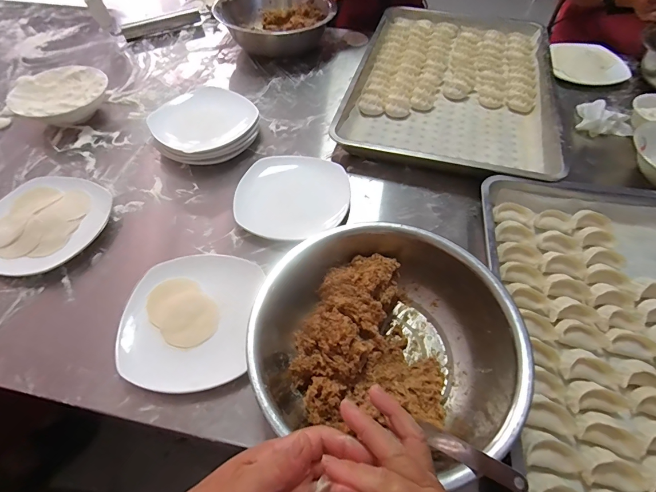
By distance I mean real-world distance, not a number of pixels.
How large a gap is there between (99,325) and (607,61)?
3.568 ft

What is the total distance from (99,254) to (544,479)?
612 mm

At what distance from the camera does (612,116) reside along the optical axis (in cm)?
65.5

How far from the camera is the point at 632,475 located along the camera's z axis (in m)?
0.341

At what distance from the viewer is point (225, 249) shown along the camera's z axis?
20.89 inches

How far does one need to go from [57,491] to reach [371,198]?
3.144ft

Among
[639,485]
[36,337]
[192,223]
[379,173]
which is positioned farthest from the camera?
[379,173]

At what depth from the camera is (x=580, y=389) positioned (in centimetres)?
39.1

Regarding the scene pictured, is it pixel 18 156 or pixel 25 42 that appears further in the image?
pixel 25 42

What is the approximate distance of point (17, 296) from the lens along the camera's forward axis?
1.575ft

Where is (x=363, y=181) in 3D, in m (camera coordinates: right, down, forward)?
(0.061, -0.110, 0.609)

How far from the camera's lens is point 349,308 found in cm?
39.7

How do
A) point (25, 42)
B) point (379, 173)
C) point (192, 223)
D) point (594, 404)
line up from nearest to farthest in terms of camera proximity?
point (594, 404), point (192, 223), point (379, 173), point (25, 42)

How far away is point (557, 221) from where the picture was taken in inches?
20.94

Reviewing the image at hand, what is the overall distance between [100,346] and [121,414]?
0.296 feet

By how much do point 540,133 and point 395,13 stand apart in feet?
1.629

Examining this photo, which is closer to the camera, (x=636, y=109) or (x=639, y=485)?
(x=639, y=485)

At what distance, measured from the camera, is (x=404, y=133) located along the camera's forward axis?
678 millimetres

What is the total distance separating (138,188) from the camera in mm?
601

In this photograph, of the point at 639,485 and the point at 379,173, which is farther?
the point at 379,173

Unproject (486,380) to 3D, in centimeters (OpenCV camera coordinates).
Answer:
(17.1, 14.4, 38.4)

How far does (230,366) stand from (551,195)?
20.22 inches

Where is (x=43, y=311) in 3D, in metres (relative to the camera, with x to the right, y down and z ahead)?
(-0.376, 0.087, 0.472)
